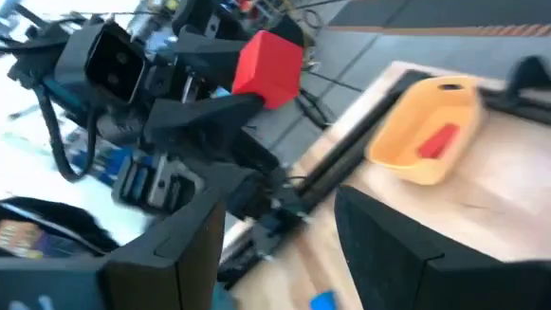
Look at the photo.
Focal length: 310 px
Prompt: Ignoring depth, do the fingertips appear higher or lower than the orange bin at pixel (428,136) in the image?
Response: lower

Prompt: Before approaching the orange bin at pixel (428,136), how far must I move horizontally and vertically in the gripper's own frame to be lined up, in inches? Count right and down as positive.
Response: (10.2, 3.6)

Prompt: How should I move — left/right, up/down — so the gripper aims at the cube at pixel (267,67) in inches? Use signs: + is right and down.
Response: (-0.1, -1.5)

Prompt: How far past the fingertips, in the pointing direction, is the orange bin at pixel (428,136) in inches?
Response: 13.8

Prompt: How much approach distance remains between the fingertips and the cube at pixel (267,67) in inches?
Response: 3.1

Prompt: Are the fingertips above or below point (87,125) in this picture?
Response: below

